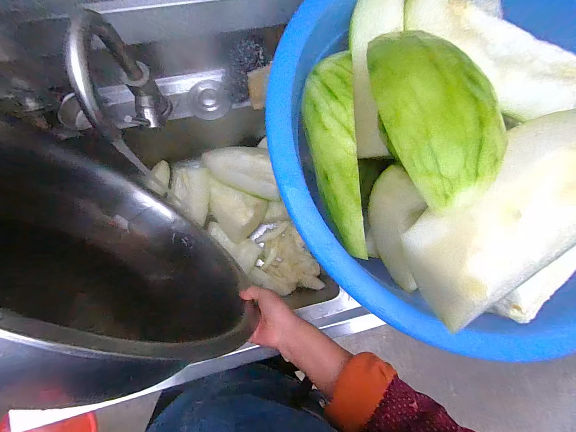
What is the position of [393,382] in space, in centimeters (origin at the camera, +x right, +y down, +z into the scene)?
(13.0, 20.4, 32.0)

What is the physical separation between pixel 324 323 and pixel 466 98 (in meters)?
0.408

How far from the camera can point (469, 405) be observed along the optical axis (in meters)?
1.274

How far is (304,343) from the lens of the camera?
1.163ft

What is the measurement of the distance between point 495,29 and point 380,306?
34.9 cm

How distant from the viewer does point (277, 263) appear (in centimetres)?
67.0

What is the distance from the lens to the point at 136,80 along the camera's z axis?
16.28 inches

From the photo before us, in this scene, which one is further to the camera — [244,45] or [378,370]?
[244,45]

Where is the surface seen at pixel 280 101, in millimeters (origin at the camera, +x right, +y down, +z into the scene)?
(-8, -122, 277)

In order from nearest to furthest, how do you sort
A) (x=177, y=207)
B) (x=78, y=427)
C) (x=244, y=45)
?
(x=244, y=45), (x=177, y=207), (x=78, y=427)

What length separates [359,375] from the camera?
1.048 feet

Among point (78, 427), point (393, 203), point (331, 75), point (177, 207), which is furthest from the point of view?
point (78, 427)

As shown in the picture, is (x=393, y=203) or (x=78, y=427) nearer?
(x=393, y=203)

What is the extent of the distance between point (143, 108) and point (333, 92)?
0.344 m

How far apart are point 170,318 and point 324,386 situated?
1.153 ft

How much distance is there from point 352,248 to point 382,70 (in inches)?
6.87

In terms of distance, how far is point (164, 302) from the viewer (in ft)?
1.760

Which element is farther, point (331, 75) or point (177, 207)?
point (177, 207)

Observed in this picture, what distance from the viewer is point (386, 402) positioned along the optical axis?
0.986 ft

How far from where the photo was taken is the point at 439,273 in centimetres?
20.5

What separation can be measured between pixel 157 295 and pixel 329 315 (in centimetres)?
35.0

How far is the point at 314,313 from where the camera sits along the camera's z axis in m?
0.476

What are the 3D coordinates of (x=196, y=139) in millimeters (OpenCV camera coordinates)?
(-291, -243, 826)
